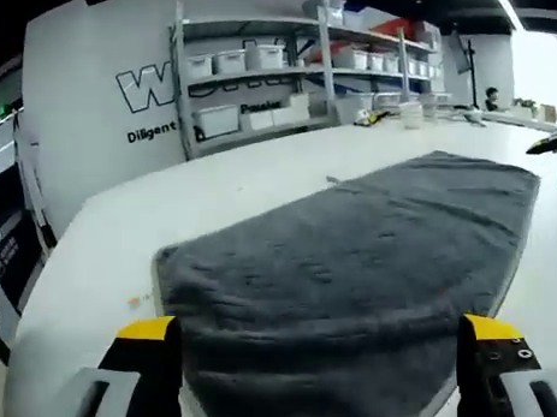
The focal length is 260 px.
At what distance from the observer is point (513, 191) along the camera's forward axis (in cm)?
26.8

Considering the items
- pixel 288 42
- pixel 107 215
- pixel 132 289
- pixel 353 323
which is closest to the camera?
pixel 353 323

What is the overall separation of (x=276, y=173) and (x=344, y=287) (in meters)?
0.428

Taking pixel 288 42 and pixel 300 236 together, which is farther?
pixel 288 42

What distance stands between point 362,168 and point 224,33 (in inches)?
100.37

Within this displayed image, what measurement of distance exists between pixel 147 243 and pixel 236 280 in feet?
0.838

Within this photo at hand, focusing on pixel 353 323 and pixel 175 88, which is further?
pixel 175 88

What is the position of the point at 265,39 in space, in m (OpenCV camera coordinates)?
(-0.231, -1.989, 2.538)

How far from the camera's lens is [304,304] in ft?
0.679

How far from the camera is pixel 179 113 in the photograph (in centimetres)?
229.9

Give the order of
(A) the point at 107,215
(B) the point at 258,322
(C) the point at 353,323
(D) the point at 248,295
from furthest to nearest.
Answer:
(A) the point at 107,215
(D) the point at 248,295
(B) the point at 258,322
(C) the point at 353,323

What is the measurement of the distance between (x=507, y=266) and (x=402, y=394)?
0.162m

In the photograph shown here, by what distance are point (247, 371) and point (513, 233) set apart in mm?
303

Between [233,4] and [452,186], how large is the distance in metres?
3.111

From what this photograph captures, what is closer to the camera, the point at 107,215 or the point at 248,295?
the point at 248,295

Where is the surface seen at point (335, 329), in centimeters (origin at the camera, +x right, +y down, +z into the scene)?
(4.0, 9.2, 17.3)

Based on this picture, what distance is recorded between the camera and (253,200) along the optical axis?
482 millimetres

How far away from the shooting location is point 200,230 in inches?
16.14

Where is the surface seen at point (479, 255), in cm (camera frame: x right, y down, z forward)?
(19.5, 4.7, 19.1)

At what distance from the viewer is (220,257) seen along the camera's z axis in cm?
30.9

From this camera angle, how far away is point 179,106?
7.450 ft

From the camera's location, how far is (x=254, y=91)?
267.5cm

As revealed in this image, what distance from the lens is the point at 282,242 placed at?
1.025 ft
